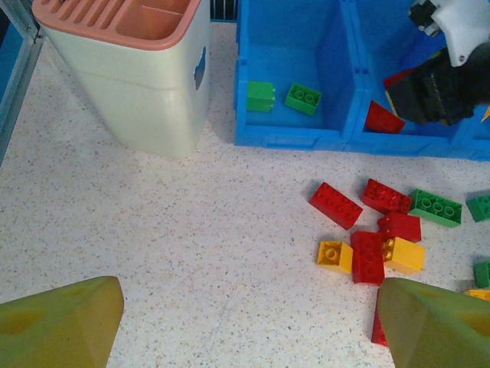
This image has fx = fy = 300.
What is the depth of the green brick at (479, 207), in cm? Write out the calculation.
Real span ≈ 3.1 cm
Endpoints: (477, 198), (483, 220)
Apparent span = √((483 - 477)² + (220 - 198)²) = 23 px
Distance from the camera = focal length · real span / apparent span = 300 · 3.1 / 23 = 40.4 cm
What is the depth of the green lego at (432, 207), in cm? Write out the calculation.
Real span ≈ 6.9 cm
Endpoints: (412, 201), (461, 217)
Apparent span = √((461 - 412)² + (217 - 201)²) = 52 px
Distance from the camera = focal length · real span / apparent span = 300 · 6.9 / 52 = 39.8 cm
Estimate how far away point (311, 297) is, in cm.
36.2
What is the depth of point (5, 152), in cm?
40.9
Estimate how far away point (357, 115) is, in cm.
37.4
